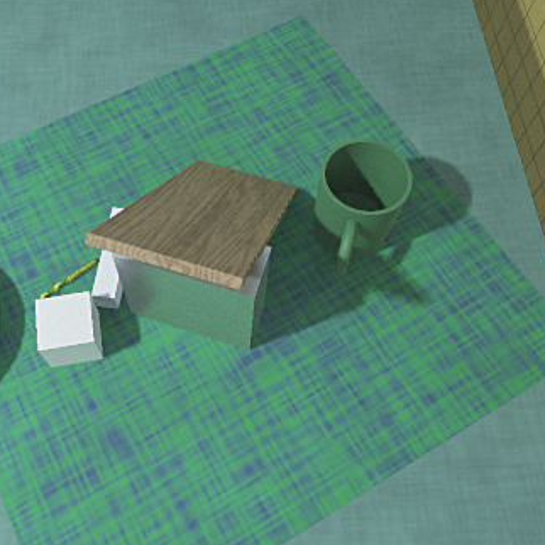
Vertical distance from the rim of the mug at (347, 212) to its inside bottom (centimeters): 7.1 cm
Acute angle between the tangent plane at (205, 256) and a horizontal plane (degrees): 43°
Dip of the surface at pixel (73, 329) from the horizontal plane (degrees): 0°
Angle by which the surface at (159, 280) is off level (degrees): 90°
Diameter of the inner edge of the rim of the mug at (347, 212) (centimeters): 6.4 cm
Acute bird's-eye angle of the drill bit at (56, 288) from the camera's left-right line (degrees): 42°
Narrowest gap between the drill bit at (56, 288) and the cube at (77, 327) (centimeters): 1.6 cm
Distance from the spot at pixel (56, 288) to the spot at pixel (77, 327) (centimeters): 6.9 cm
